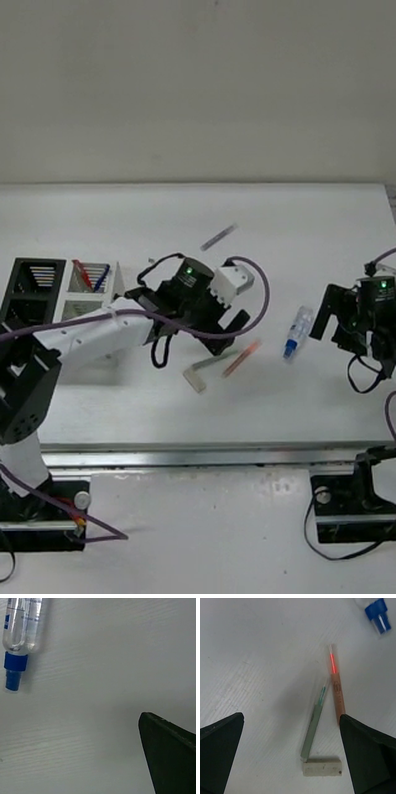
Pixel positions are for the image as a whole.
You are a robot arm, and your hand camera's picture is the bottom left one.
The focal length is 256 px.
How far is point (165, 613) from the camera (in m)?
0.23
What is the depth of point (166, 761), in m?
0.11
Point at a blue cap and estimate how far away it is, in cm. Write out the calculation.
Pixel: (15, 662)
Endpoints: (11, 691), (16, 655)
Size in the image = √((16 - 11)² + (691 - 655)²) = 36 px
True size ≈ 3.8 cm
Distance from the camera = focal length × true size / size in the image = 256 × 3.8 / 36 = 27.0 cm
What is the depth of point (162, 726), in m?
0.11
